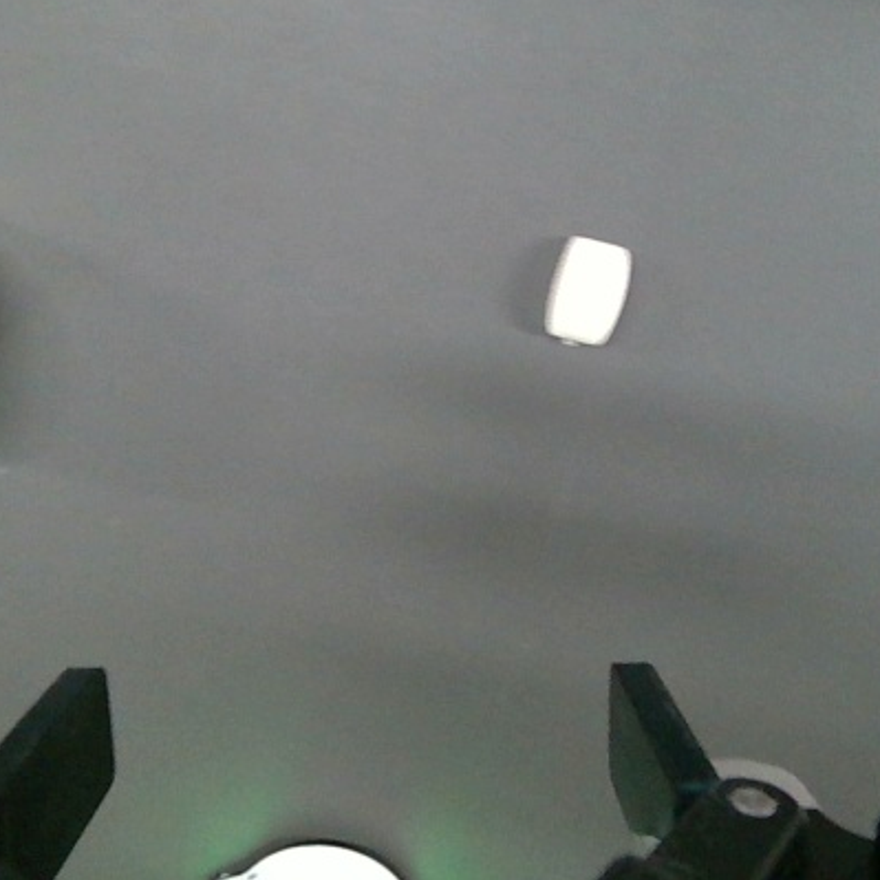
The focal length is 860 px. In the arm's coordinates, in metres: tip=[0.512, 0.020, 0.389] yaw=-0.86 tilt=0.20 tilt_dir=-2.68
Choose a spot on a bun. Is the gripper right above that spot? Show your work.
Bun: at (587, 290)
Where the gripper would land: (430, 322)
Offset right in the picture: about 0.096 m
Offset up in the picture: about 0.023 m
Picture right, in the arm's axes = (cos(yaw), sin(yaw)) = (cos(-0.86), sin(-0.86)) = (0.652, -0.758)
Picture up, in the arm's axes = (-sin(yaw), cos(yaw)) = (0.758, 0.652)
Move = offset right * picture right + offset up * picture up = 0.096 * (0.652, -0.758) + 0.023 * (0.758, 0.652) = (0.080, -0.058) m
New position = tip + move = (0.512, 0.020) + (0.080, -0.058) = (0.592, -0.038) m
Distance to move = sqrt(0.080^2 + (-0.058)^2) = 0.099 m
Lined up (within 0.02 m)? 0.099 >= 0.02, so no
